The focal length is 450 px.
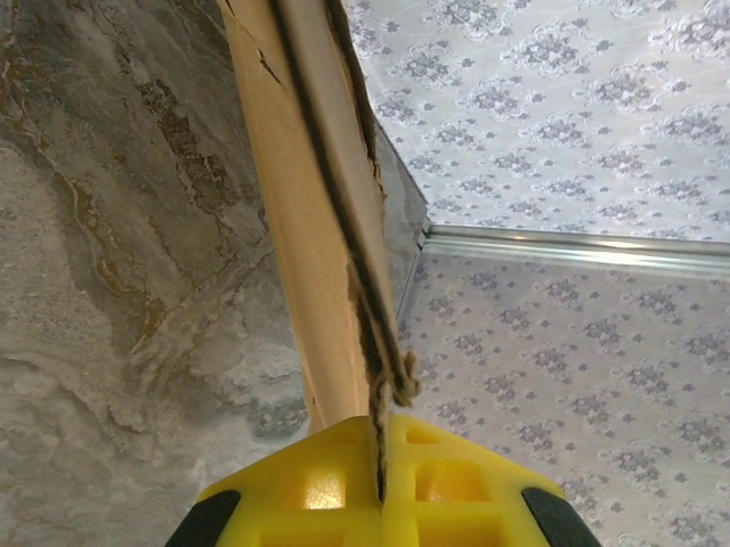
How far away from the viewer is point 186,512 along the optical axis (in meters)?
0.400

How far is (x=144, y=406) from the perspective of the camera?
1.159 feet

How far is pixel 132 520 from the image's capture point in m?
0.356

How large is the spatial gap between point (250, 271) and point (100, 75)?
201 millimetres

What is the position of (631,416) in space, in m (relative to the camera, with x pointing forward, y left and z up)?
(0.607, -0.357, -0.195)

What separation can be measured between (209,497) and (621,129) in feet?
1.828

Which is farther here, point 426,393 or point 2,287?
point 426,393

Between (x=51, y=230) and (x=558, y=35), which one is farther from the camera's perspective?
(x=558, y=35)

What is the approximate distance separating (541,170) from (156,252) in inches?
19.09

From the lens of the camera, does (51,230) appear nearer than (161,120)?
Yes

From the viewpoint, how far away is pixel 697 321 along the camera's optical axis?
24.37 inches

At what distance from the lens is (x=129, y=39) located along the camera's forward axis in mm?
311

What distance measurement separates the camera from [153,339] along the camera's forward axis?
35.4 centimetres

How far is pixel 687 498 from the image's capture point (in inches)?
21.48

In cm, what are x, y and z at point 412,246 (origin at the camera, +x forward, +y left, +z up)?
(73.9, -6.9, 4.5)

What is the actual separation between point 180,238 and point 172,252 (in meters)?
0.013

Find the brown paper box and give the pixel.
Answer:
(308, 228)

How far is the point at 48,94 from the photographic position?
273mm
